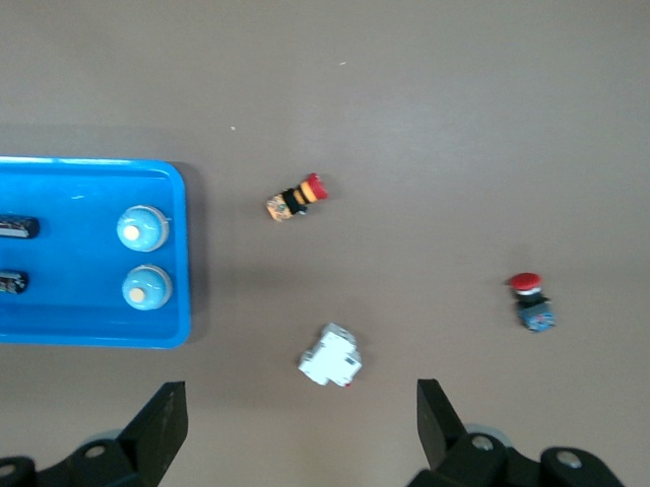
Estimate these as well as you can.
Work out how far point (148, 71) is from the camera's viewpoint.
51 centimetres.

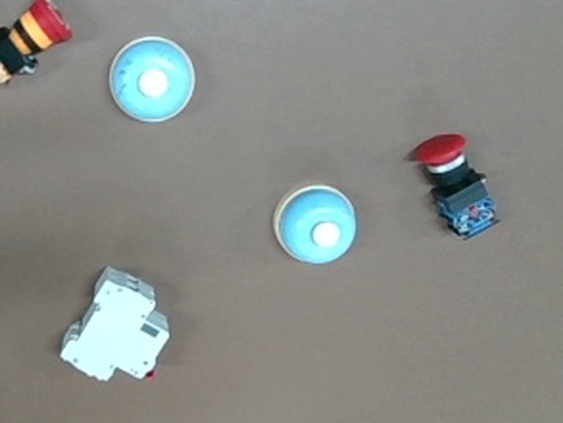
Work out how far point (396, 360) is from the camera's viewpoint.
66 centimetres.

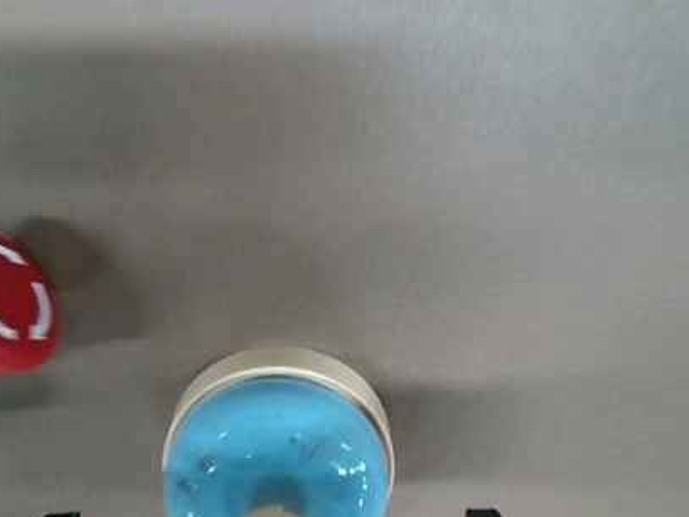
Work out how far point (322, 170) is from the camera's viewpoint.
16 centimetres.

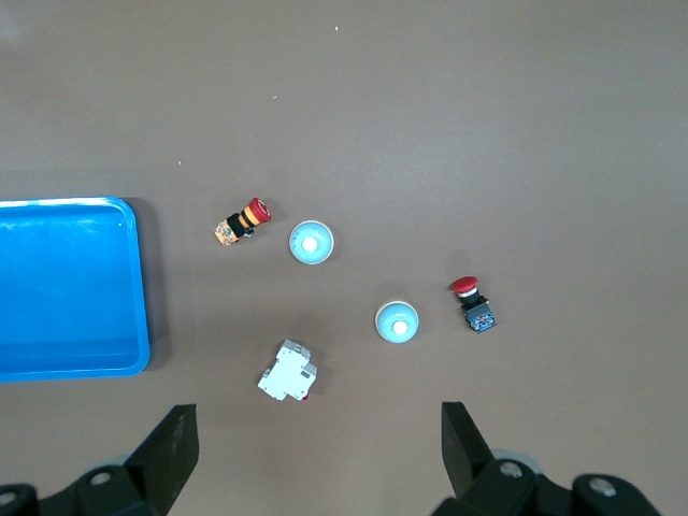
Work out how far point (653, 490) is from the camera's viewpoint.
66 centimetres.

